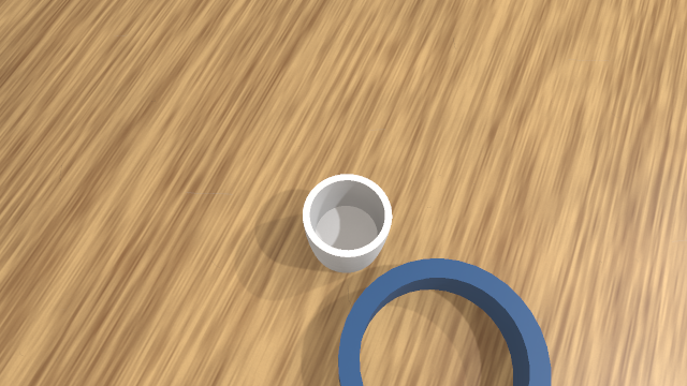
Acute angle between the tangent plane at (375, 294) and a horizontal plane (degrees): 0
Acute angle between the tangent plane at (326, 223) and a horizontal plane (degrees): 1
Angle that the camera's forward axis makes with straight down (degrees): 24
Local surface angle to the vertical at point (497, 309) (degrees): 1
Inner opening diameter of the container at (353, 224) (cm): 4
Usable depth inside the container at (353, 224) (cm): 3
